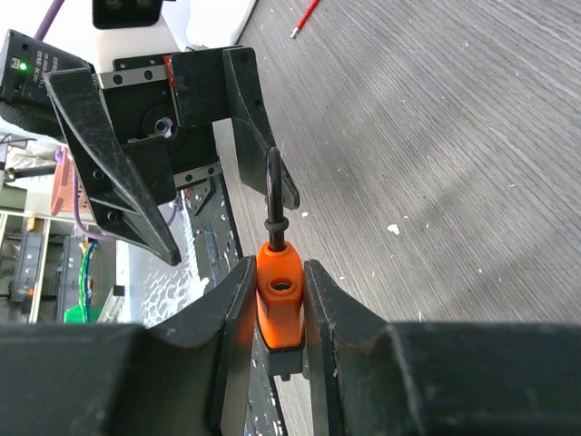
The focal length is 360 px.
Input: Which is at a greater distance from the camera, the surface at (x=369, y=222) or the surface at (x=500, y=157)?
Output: the surface at (x=369, y=222)
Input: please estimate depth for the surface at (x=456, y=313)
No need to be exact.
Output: 213 mm
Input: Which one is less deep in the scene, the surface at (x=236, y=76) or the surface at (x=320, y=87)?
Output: the surface at (x=236, y=76)
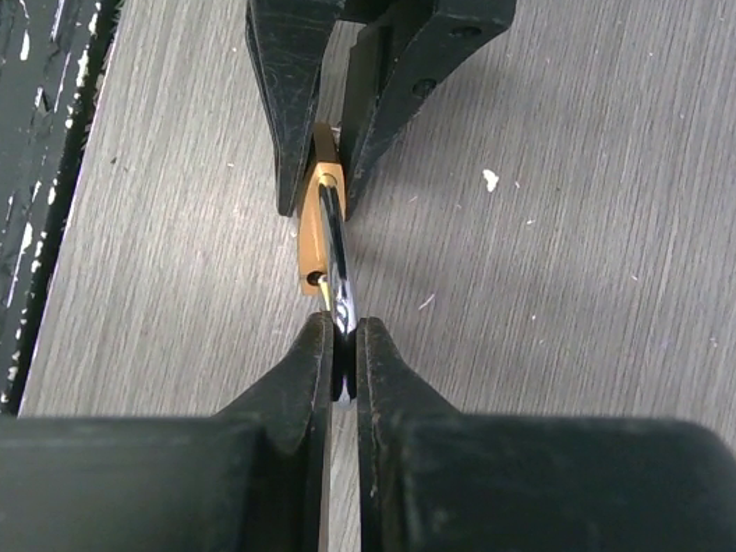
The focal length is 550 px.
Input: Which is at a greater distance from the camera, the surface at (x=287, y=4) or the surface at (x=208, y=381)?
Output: the surface at (x=208, y=381)
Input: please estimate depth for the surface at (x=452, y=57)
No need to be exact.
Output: 153 mm
